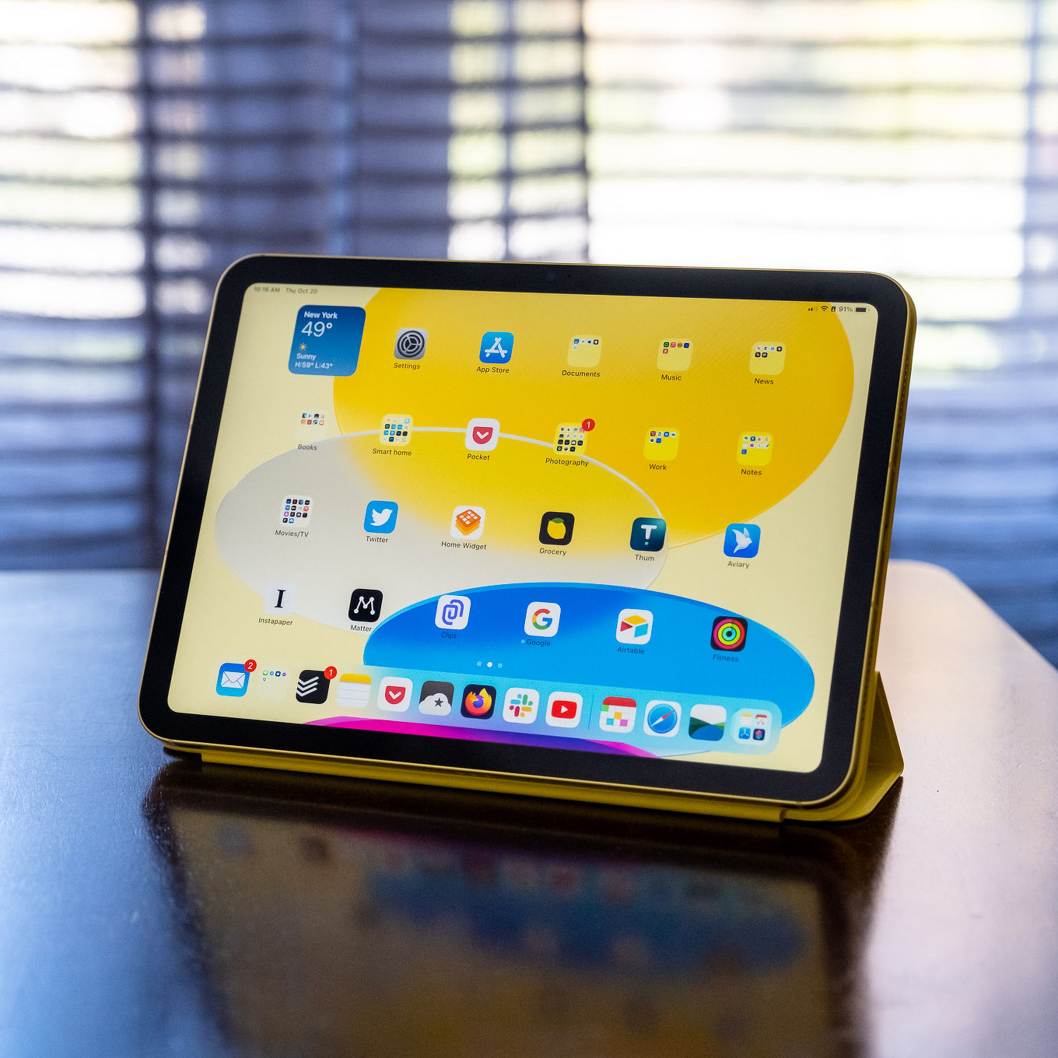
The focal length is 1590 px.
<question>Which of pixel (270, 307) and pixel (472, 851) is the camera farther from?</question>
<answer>pixel (270, 307)</answer>
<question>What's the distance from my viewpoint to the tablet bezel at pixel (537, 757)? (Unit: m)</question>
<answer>0.515 metres</answer>
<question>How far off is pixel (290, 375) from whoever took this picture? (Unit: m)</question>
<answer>0.576 metres</answer>
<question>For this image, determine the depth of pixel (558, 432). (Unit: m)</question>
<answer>0.550 metres</answer>
